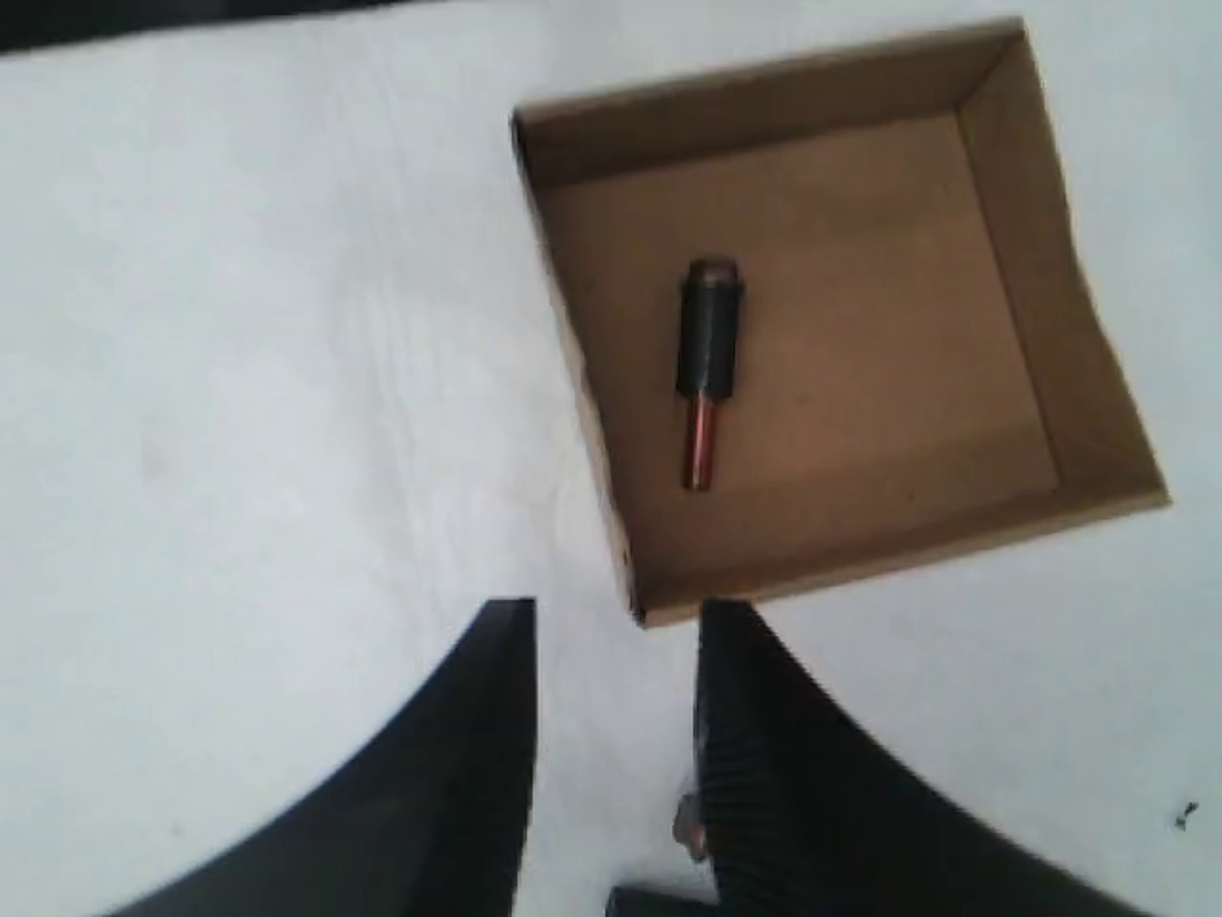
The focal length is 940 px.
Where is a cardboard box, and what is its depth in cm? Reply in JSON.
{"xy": [930, 409], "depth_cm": 32.5}
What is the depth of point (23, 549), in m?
0.289
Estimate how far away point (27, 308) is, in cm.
30.0
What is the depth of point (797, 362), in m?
0.324
